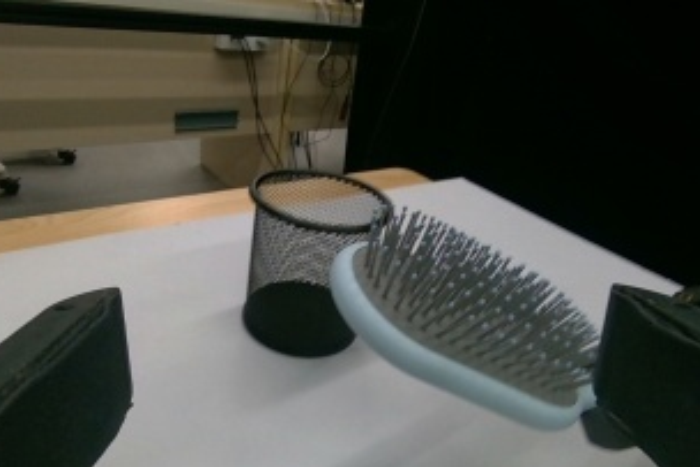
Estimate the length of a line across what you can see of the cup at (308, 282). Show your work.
Physical size ~ 12.4 cm
Edge pixels: (298, 356), (324, 174)
Size in pixels = sqrt((324 - 298)**2 + (356 - 174)**2) = 184 px
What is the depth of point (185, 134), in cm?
153.5
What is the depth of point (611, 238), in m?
1.248
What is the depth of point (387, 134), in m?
1.498
